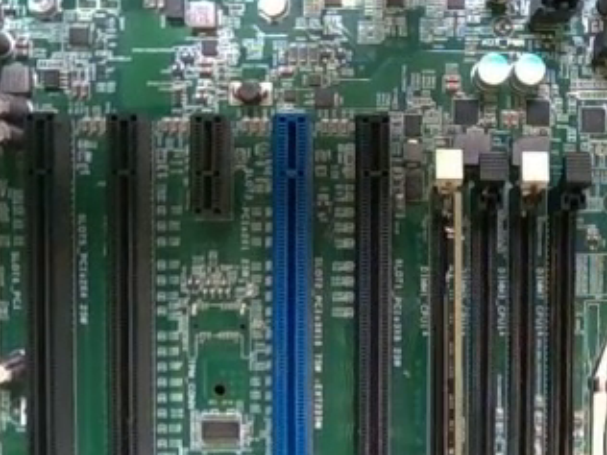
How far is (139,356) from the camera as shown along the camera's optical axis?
0.201 metres

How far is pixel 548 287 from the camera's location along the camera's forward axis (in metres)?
0.192

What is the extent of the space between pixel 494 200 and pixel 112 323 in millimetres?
103

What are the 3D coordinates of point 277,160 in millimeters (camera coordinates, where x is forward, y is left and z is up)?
(194, 6, 17)

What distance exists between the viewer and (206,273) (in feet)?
0.665

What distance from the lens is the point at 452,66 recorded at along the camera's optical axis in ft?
0.653

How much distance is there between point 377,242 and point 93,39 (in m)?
0.091

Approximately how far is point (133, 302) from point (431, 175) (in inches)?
3.31

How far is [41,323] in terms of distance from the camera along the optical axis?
7.91 inches

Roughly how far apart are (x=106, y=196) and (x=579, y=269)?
0.125m

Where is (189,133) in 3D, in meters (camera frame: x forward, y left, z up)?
(0.198, 0.028, 0.023)

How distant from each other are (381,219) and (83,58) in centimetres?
8.8

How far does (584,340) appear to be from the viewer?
0.629 ft

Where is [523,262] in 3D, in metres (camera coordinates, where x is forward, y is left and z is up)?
(0.193, -0.058, -0.009)

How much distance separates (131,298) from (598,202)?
0.125 m

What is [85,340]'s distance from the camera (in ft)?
0.669

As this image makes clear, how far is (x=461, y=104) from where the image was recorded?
7.80 inches

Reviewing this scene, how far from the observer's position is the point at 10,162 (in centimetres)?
20.7
